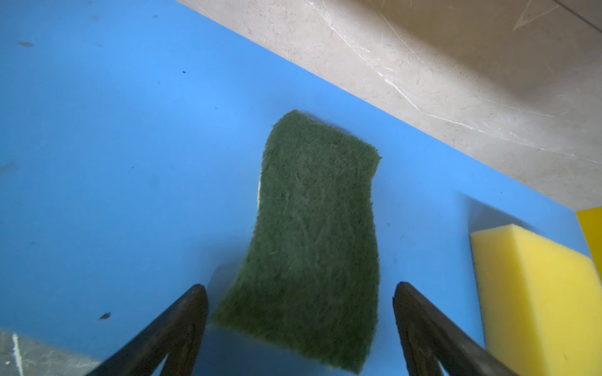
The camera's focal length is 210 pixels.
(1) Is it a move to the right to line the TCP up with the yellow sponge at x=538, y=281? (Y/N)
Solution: Y
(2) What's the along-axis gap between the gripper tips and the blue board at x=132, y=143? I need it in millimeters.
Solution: approx. 52 millimeters
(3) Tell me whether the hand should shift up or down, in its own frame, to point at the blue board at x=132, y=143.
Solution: up
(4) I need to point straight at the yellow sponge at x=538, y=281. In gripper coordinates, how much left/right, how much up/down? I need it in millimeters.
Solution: right 144 millimeters / down 21 millimeters
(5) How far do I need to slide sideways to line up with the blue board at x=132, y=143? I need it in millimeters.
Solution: left 92 millimeters
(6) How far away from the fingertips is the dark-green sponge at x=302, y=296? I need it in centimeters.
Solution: approx. 0.3 centimeters
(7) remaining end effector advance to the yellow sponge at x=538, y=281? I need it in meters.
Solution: approx. 0.024 meters
